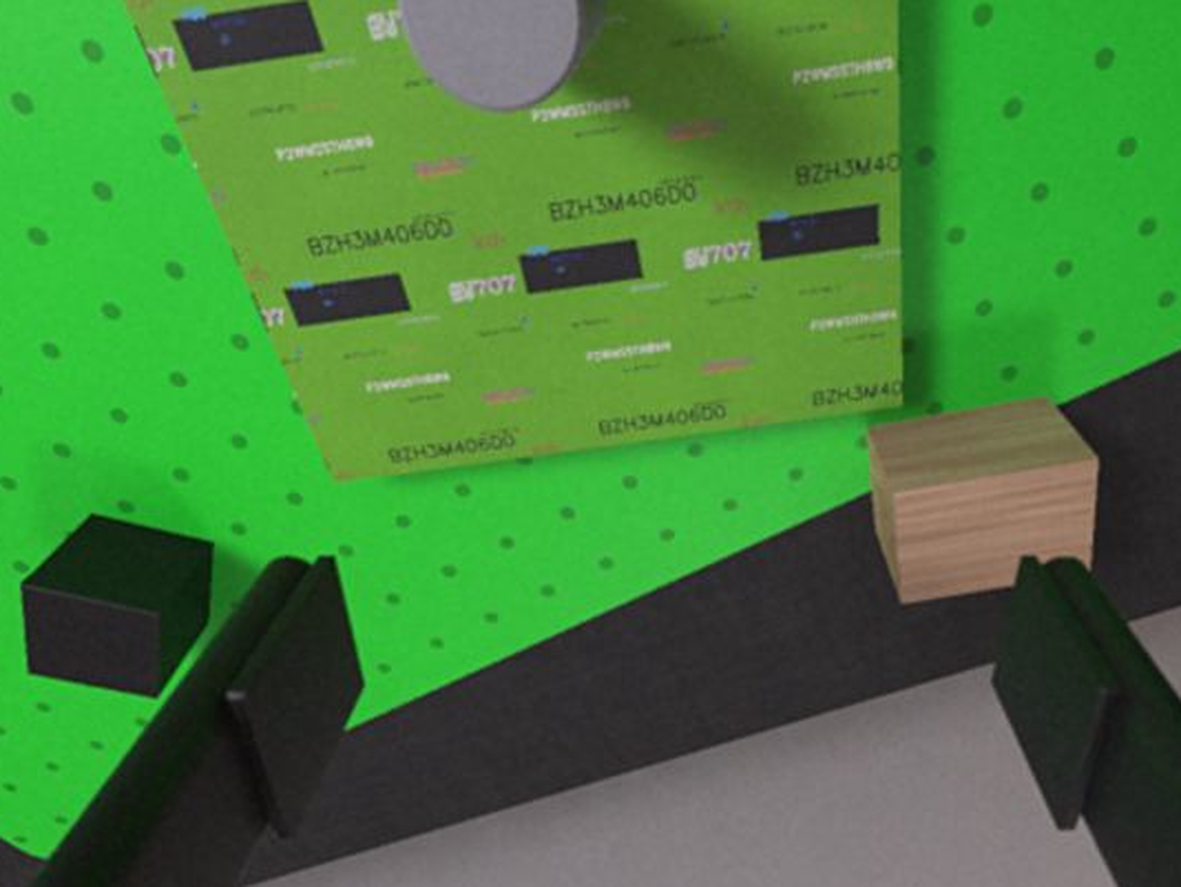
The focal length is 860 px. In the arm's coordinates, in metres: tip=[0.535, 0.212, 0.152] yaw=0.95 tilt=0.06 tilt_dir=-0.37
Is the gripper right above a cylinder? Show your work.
Cylinder: at (500, 3)
Where the gripper would land: (676, 338)
Error right in the picture ≈ -0.024 m
Error up in the picture ≈ 0.070 m
Picture right, in the arm's axes = (cos(yaw), sin(yaw)) = (cos(0.95), sin(0.95)) = (0.582, 0.813)
Picture up, in the arm's axes = (-sin(yaw), cos(yaw)) = (-0.813, 0.582)
Move = error right × picture right + error up × picture up = -0.024 × (0.582, 0.813) + 0.070 × (-0.813, 0.582) = (-0.071, 0.021) m
Target = tip + move = (0.535, 0.212) + (-0.071, 0.021) = (0.464, 0.233) m
Length of the move = √((-0.071)² + 0.021²) = 0.074 m
Lined up (within 0.02 m)? 0.074 ≥ 0.02, so no
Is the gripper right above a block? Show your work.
Block: at (980, 496)
Where the gripper would land: (676, 338)
Error right in the picture ≈ 0.072 m
Error up in the picture ≈ -0.031 m
Picture right, in the arm's axes = (cos(yaw), sin(yaw)) = (cos(0.95), sin(0.95)) = (0.582, 0.813)
Picture up, in the arm's axes = (-sin(yaw), cos(yaw)) = (-0.813, 0.582)
Move = error right × picture right + error up × picture up = 0.072 × (0.582, 0.813) + (-0.031) × (-0.813, 0.582) = (0.067, 0.040) m
Target = tip + move = (0.535, 0.212) + (0.067, 0.040) = (0.602, 0.252) m
Length of the move = √(0.067² + 0.040²) = 0.078 m
Lined up (within 0.02 m)? 0.078 ≥ 0.02, so no
